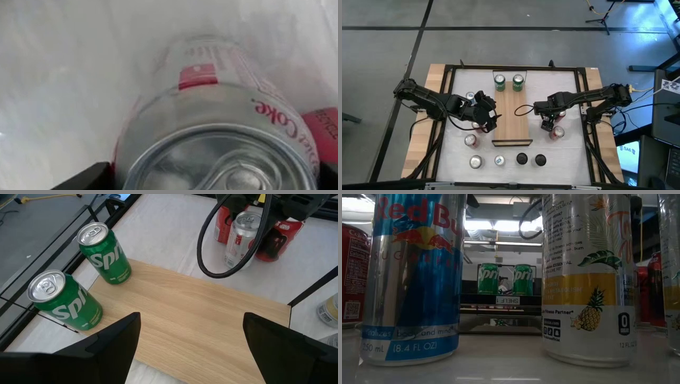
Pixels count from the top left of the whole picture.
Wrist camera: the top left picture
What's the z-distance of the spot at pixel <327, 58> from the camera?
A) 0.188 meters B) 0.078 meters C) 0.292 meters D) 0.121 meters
A) 0.188 meters

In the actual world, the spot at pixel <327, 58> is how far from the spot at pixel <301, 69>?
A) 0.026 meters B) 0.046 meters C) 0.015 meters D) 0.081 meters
C) 0.015 meters

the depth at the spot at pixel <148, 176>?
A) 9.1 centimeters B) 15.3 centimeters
A) 9.1 centimeters

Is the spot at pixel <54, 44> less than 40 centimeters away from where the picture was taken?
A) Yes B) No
A) Yes

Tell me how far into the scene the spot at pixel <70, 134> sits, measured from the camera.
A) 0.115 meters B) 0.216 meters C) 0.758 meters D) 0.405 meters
B) 0.216 meters

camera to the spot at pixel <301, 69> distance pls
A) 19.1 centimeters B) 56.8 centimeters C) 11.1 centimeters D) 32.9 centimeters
A) 19.1 centimeters

